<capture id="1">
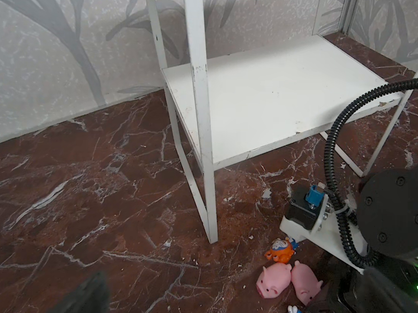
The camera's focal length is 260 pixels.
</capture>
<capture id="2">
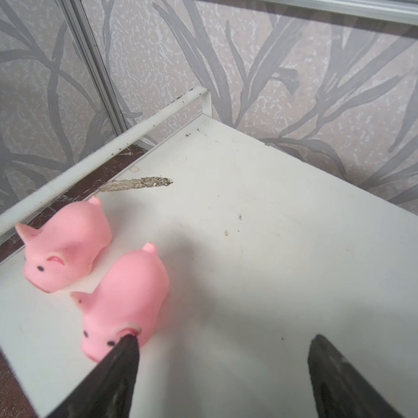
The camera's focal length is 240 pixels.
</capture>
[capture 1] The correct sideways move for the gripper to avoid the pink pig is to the left.
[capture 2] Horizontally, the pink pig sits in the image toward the left.
